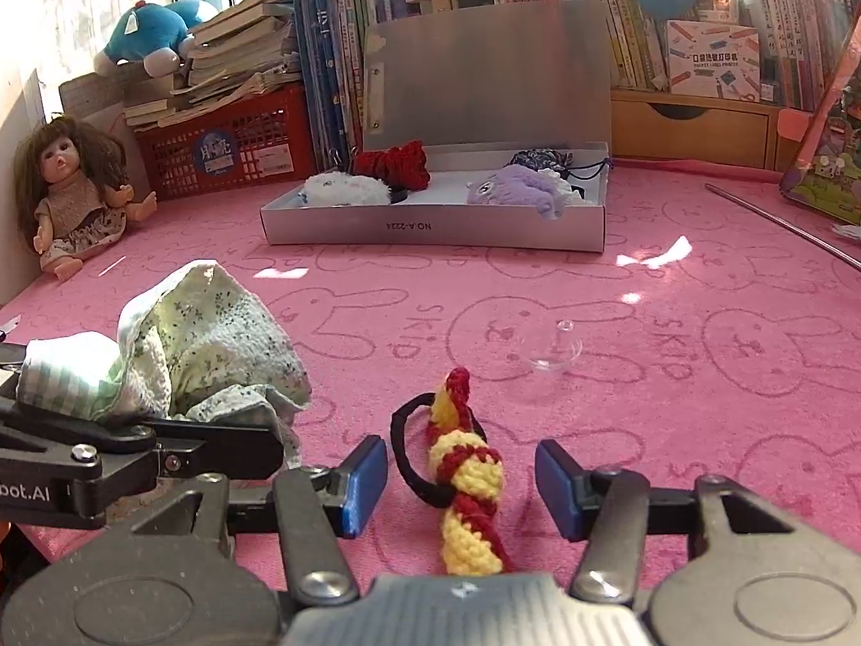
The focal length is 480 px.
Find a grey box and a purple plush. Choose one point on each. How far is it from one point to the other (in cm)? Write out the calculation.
Grey box: at (479, 83), depth ≈ 51.9 cm
Purple plush: at (515, 183), depth ≈ 35.6 cm
Gap across the image ≈ 18.7 cm
Depth gap = 51.9 − 35.6 = 16.3 cm
Total distance = √(gap across the image² + depth gap²) = √(18.7² + 16.3²) = 24.8 cm
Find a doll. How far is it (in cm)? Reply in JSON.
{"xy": [75, 198], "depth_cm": 48.9}
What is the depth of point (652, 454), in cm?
17.6
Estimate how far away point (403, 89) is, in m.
0.546
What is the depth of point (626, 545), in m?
0.066
